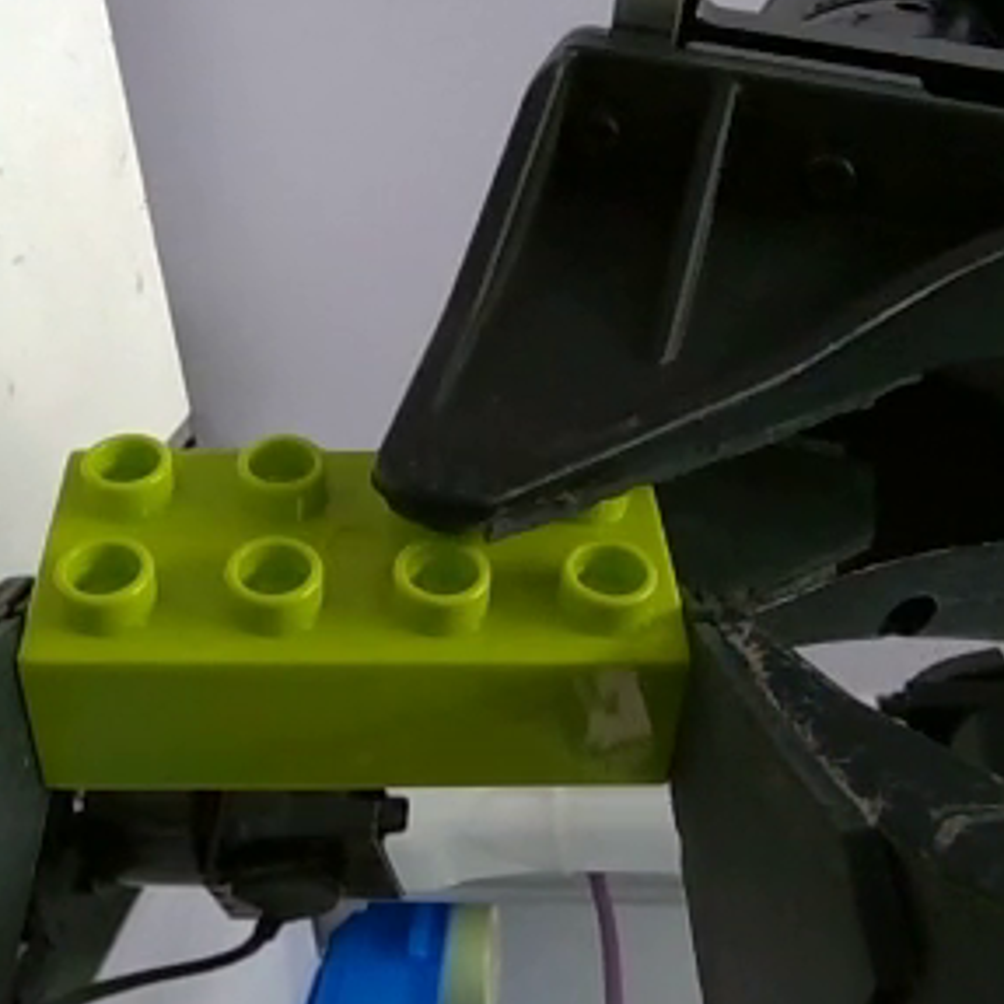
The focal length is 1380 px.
The width across the lime eight-stud brick near x=239, y=624 works out to 4 cm.
From the lens, the lime eight-stud brick near x=239, y=624 is about 13 cm away.
Lengthwise, the lime eight-stud brick near x=239, y=624 comes in at around 6 cm.
